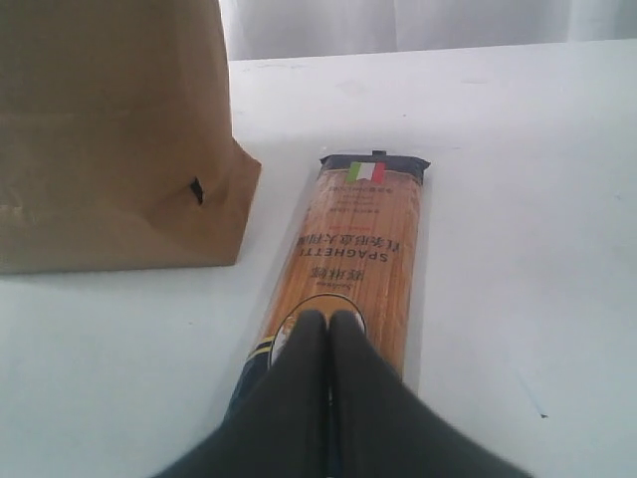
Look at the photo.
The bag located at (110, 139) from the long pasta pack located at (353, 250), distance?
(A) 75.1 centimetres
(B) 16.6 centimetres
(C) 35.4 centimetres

B

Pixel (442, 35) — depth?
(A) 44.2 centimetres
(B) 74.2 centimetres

B

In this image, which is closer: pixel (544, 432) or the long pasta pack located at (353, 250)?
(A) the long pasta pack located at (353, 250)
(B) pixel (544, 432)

B

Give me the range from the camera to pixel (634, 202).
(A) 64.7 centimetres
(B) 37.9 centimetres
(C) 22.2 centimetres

B

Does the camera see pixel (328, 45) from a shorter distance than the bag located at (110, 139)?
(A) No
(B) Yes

A

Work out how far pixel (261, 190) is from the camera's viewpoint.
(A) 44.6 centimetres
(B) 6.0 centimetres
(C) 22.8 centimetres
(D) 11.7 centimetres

A

